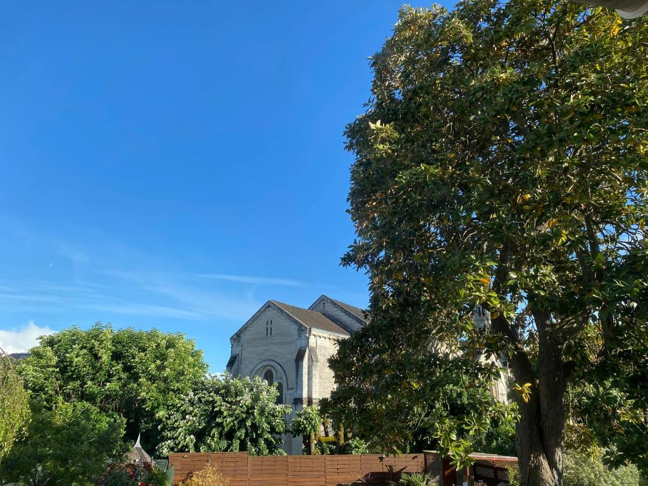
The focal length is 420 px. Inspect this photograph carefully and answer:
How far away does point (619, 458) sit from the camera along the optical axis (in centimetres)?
688

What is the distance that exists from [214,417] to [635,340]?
892 inches

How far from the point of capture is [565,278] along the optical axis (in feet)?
29.8

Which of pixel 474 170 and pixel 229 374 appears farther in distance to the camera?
pixel 229 374

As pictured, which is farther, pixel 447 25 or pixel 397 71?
pixel 397 71

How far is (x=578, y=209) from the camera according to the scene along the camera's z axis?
8.73 metres

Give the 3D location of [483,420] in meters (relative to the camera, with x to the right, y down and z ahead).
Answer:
(2.81, 3.14, 7.48)

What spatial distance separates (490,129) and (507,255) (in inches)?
108

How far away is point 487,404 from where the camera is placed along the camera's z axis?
7.52 metres

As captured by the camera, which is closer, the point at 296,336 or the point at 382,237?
the point at 382,237

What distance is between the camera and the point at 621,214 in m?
7.92

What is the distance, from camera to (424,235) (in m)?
9.38

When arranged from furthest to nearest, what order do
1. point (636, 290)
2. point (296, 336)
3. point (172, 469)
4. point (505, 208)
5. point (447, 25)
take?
point (296, 336), point (172, 469), point (447, 25), point (505, 208), point (636, 290)

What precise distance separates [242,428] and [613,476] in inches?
709

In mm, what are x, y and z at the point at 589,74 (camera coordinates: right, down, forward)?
(4862, -3077, 7750)

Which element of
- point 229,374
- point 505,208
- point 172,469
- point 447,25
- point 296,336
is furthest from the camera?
point 296,336

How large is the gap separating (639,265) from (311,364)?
3005 cm

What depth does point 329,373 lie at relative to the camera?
36156mm

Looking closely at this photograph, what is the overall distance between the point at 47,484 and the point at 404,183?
12.7 metres

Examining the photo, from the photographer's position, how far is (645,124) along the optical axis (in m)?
6.51

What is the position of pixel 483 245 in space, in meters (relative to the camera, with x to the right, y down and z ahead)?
(3.28, 0.06, 8.73)

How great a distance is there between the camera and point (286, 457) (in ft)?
72.5

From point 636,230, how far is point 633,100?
3267 mm
